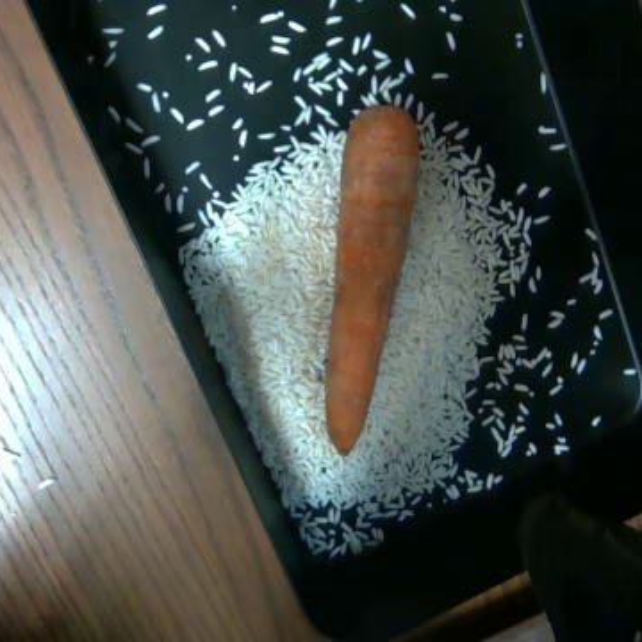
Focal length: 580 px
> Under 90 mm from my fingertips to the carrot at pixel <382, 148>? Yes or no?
no
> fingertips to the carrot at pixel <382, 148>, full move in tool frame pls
46 mm right; 38 mm up; 136 mm forward
